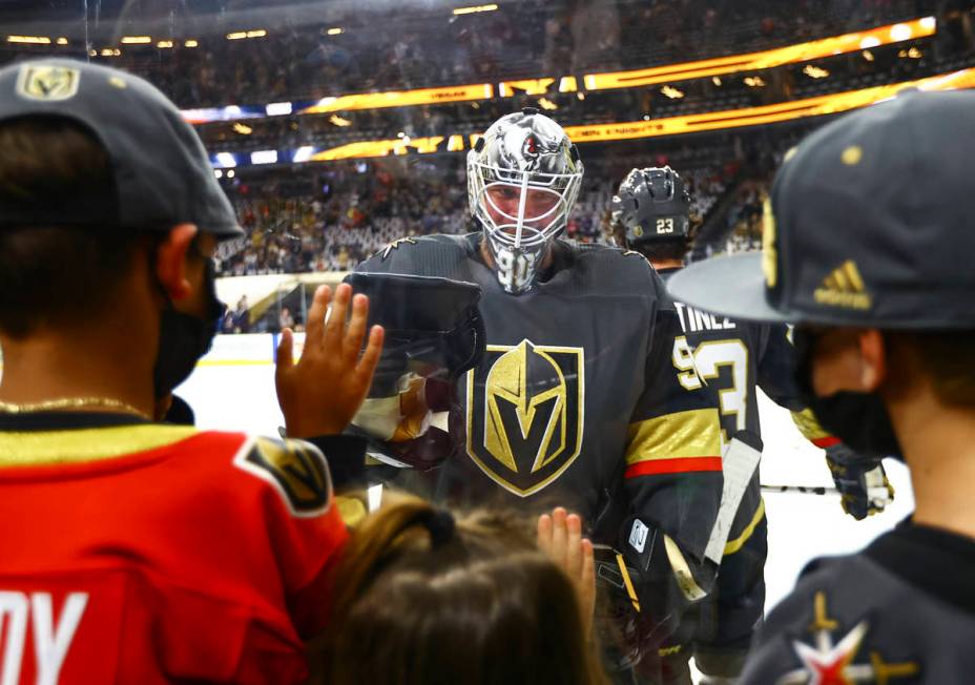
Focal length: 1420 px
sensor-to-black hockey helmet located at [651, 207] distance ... 3.49 m
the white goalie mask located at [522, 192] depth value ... 2.65 m
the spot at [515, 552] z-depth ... 1.84 m
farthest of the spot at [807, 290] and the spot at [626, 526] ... the spot at [626, 526]
